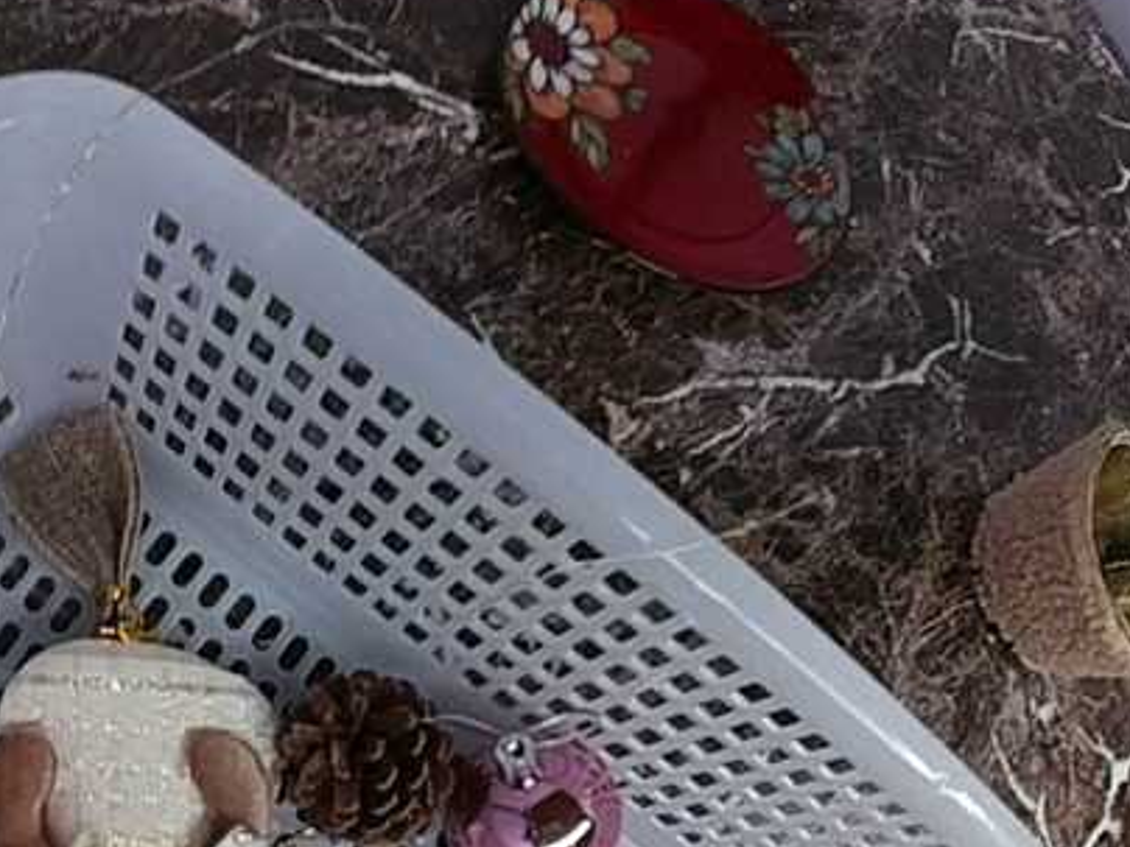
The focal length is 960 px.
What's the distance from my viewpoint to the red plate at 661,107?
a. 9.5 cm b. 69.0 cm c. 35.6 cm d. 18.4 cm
c
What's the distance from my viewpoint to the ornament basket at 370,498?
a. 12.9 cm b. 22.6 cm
b
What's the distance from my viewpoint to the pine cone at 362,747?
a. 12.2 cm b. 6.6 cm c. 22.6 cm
c
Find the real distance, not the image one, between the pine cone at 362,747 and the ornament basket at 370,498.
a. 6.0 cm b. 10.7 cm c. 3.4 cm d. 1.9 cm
a
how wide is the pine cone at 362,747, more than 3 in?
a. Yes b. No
b
